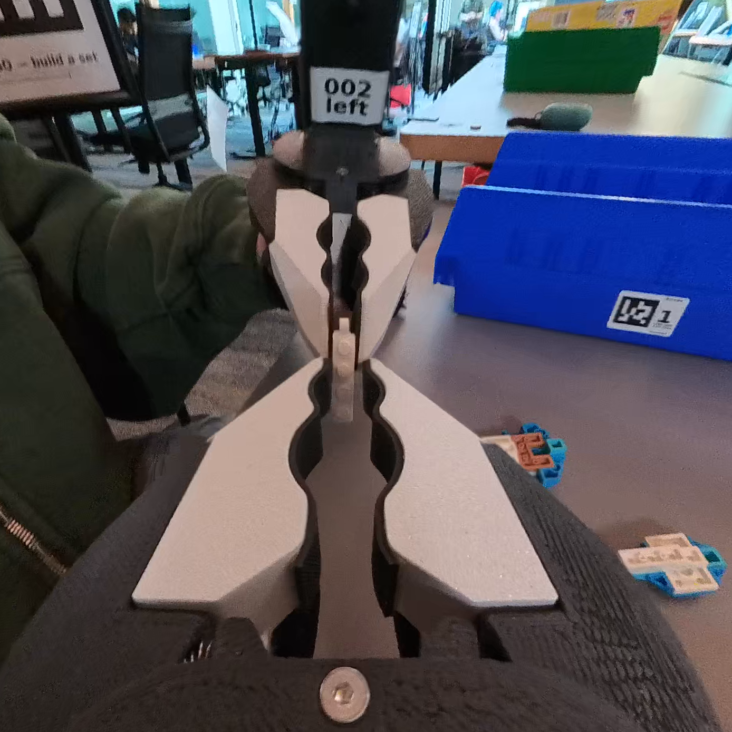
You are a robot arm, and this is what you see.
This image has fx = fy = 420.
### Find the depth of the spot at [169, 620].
0.058 m, roughly.

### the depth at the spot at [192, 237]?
Its depth is about 0.316 m.

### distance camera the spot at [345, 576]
The depth is 0.181 m.

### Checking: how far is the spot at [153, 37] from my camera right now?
2.101 m or so.

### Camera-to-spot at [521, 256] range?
Depth: 0.312 m.

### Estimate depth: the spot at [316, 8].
I'd estimate 0.194 m.

